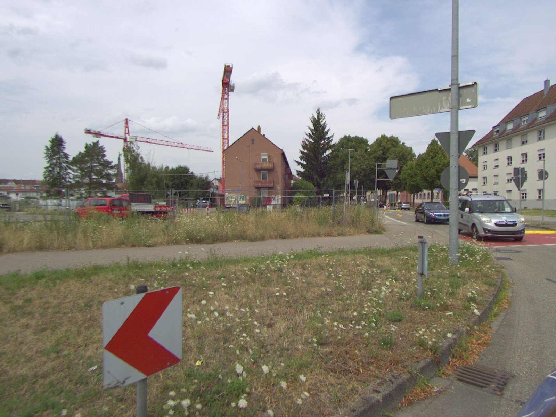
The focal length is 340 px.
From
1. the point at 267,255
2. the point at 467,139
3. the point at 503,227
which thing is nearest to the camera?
the point at 467,139

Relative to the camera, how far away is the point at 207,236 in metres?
12.9

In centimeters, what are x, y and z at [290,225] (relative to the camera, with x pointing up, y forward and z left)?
(-68, 1447, -53)

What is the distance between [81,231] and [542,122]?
187 ft

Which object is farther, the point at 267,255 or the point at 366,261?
the point at 267,255

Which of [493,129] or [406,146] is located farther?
[406,146]

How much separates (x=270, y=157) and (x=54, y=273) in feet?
163

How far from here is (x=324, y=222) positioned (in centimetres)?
1573

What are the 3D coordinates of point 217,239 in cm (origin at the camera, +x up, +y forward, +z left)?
(-113, 1298, 225)

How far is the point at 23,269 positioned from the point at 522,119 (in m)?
65.6

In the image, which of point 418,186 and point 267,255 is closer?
point 267,255

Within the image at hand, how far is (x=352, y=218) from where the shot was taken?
1615 cm

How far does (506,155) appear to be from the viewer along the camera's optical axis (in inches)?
2237

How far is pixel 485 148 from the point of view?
63.4 metres

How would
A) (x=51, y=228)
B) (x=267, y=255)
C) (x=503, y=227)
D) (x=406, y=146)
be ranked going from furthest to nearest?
(x=406, y=146)
(x=503, y=227)
(x=51, y=228)
(x=267, y=255)

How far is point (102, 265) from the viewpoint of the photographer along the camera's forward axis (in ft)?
25.7

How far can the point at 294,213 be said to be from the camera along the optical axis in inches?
652

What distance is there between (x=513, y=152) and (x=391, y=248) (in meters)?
57.3

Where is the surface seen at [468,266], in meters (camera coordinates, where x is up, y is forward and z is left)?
(-1.15, 7.06, -3.92)

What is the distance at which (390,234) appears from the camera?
1510 centimetres

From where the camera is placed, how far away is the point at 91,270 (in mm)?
7327

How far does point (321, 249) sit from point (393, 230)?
8.22 m

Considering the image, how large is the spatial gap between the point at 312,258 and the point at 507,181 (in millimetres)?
60861
